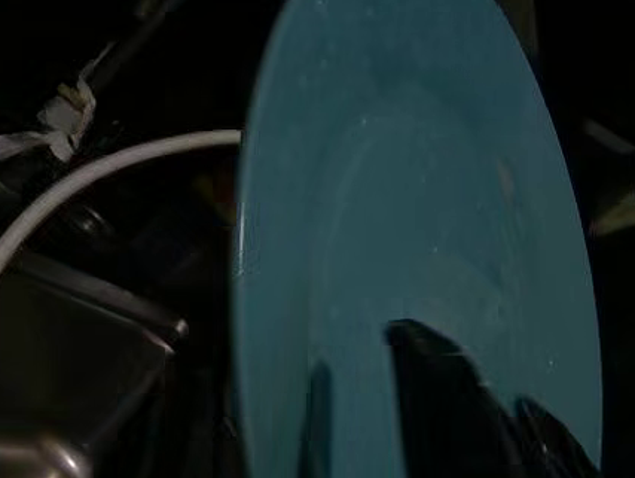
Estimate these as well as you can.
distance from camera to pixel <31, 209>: 35.0 cm
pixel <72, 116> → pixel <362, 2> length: 38.4 cm
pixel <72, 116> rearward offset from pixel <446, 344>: 36.0 cm
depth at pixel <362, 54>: 13.9 cm
